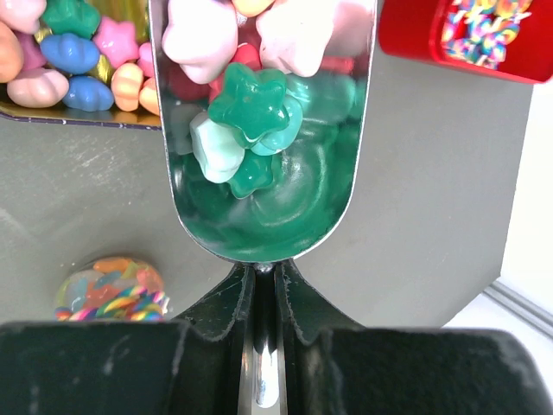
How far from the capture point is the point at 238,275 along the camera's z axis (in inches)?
4.37

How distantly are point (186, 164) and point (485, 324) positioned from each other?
0.739 metres

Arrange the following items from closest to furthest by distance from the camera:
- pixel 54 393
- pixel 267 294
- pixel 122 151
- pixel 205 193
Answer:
pixel 54 393, pixel 267 294, pixel 205 193, pixel 122 151

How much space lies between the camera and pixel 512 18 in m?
0.320

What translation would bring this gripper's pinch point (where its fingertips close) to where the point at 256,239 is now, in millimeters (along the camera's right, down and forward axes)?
(-3, -10, -29)

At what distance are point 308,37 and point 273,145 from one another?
3.4 cm

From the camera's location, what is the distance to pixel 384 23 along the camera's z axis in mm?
261

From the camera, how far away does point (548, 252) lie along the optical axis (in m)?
0.544

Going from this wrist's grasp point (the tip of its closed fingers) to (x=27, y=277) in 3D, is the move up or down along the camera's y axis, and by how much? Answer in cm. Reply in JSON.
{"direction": "down", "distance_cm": 2.4}

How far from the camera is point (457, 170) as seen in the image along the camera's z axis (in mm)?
416

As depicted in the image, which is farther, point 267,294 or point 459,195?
point 459,195

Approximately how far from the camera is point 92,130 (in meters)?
0.197

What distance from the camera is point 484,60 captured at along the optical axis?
1.057 ft

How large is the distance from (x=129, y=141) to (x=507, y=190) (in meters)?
0.541

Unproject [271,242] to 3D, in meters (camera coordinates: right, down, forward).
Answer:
(-0.002, 0.011, 0.119)

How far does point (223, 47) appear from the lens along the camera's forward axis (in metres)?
0.100

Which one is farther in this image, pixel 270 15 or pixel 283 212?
pixel 283 212

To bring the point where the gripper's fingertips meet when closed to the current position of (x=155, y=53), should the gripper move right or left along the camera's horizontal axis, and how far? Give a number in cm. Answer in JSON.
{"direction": "left", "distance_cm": 3.2}

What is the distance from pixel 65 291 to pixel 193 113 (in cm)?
17.2

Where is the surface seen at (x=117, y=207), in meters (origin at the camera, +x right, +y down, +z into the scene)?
(-0.106, -0.002, 0.225)

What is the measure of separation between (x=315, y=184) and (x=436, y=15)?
0.180 metres

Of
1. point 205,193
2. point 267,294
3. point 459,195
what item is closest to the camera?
point 267,294

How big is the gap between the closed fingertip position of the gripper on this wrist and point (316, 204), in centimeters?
4.0

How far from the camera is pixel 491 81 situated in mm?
369

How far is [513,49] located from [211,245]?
1.250 ft

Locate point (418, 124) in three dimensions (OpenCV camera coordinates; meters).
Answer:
(0.144, -0.087, 0.340)

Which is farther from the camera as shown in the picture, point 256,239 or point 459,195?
point 459,195
